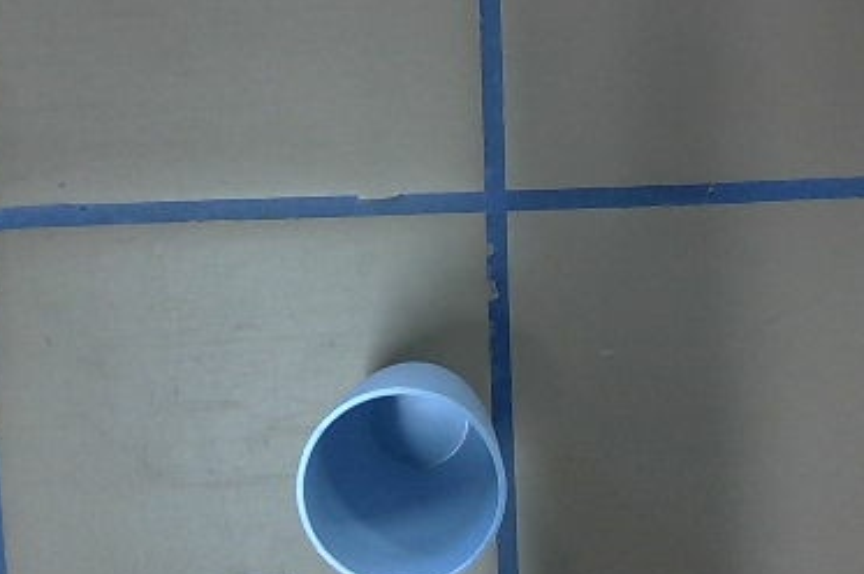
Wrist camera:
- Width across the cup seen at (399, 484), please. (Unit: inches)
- 3.3 in
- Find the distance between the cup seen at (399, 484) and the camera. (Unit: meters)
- 0.493 m
